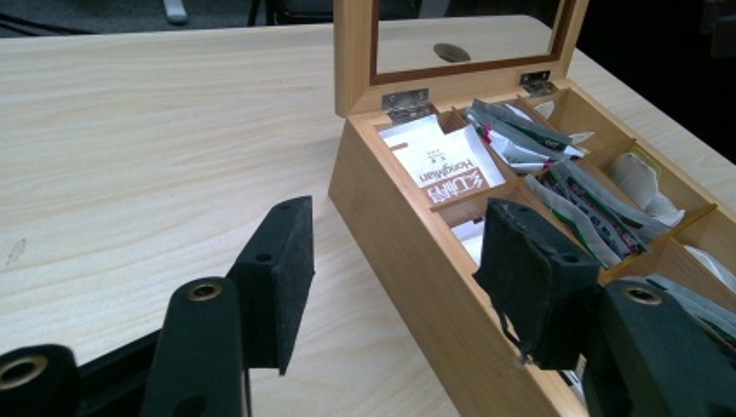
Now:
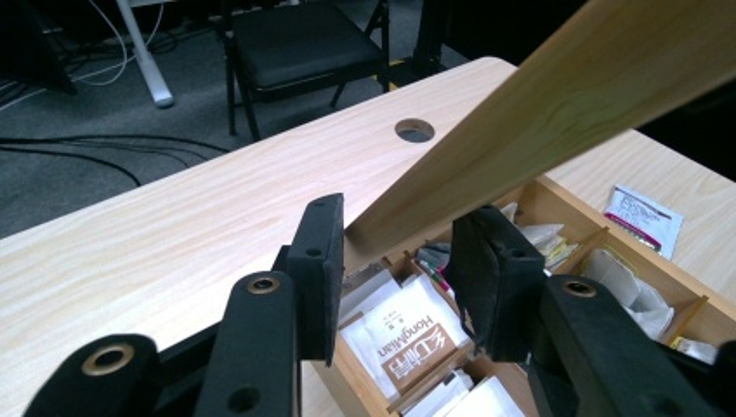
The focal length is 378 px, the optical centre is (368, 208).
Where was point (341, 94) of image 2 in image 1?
hidden
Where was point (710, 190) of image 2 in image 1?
[712, 165]
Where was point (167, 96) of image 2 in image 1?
[181, 13]
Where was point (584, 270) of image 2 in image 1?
[604, 176]
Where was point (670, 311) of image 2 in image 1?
[682, 212]
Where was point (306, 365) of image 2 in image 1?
[329, 206]
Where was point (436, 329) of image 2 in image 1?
[475, 171]
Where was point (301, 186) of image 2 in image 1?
hidden
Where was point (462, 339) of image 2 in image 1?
[498, 185]
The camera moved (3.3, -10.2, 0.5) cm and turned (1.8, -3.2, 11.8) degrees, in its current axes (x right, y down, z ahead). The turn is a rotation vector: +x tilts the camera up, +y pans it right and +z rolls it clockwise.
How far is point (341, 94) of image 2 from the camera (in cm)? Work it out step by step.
Match in image 1: hidden, so can't triangulate
Estimated depth ~ 165.4 cm
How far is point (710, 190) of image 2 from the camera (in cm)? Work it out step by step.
Match in image 1: (712, 165)
Lens distortion: small
With the camera's turn undone = (712, 165) rotated by (-1.8, 3.2, -11.8) degrees = (734, 100)
Parallax in y = 100 - 190 = -90 px
Pixels from centre = 100 - 208 = -108 px
Depth = (focal length * move down - pixels from centre * move ahead) / parallax = (378 * (-10.2) - (-108) * 0.5) / (-90) = (-3855.6 - (-54)) / (-90) = -3801.6 / (-90) = 42.2 cm
